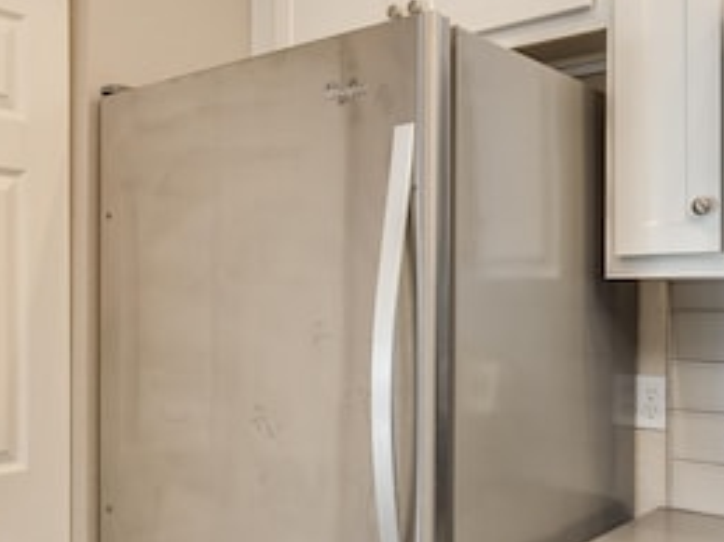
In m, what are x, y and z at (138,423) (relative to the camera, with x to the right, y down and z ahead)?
(-0.44, 0.30, 1.68)

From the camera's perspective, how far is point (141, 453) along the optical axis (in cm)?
168

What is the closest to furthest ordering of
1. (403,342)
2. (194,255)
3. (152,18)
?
1. (403,342)
2. (194,255)
3. (152,18)

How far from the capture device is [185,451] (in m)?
1.58

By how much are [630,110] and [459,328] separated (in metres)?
0.55

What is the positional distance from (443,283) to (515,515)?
0.44 m

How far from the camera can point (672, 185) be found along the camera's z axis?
4.99 feet

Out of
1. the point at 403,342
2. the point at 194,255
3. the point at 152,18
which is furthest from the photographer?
the point at 152,18

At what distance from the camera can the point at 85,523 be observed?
1.78m

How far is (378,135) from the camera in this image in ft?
4.32

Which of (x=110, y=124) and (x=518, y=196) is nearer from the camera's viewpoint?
(x=518, y=196)

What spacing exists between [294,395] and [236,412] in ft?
0.48

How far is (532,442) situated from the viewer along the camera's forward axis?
1497mm

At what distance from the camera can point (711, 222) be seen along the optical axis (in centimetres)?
149

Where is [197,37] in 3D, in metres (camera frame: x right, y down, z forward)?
(-0.38, -0.53, 2.00)

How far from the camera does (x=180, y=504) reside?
1.59 m

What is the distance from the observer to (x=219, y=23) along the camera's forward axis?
80.9 inches

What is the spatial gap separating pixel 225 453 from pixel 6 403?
49cm

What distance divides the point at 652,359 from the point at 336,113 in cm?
93

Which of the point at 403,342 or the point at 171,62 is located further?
the point at 171,62

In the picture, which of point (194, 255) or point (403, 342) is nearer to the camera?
point (403, 342)

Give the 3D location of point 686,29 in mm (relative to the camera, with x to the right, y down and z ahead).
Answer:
(545, -406, 1509)

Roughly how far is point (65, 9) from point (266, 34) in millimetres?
493
